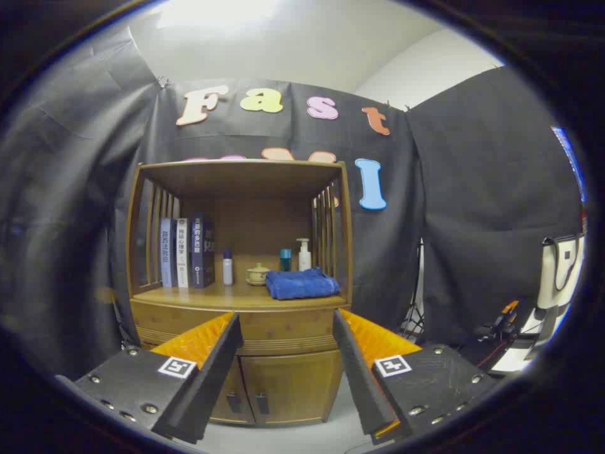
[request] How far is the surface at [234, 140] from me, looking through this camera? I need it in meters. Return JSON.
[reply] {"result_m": 0.902}
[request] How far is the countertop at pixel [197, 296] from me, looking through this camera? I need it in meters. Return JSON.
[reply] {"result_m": 0.464}
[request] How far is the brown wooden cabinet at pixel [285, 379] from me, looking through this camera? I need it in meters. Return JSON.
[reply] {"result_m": 0.383}
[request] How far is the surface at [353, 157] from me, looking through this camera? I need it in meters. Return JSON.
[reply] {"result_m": 1.029}
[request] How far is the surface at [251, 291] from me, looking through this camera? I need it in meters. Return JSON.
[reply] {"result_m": 0.568}
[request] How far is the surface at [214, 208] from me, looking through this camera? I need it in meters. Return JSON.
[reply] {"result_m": 0.781}
